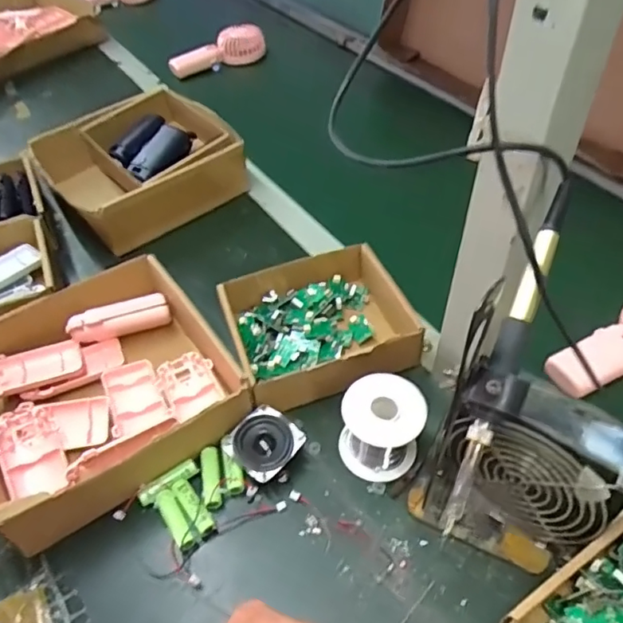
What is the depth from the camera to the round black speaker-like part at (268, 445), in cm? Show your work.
Edge pixels: (240, 467), (288, 419)
Actual size across the view ≈ 5.9 cm
Apparent size = √((288 − 240)² + (467 − 419)²) = 68 px
Focal length ≈ 560 px
Distance from the camera = focal length × actual size / apparent size = 560 × 5.9 / 68 = 48.6 cm
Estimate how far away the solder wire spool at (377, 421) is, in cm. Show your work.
Edge pixels: (382, 372), (382, 483)
Actual size across the view ≈ 9.1 cm
Apparent size = 483 − 372 = 111 px
Distance from the camera = focal length × actual size / apparent size = 560 × 9.1 / 111 = 45.9 cm
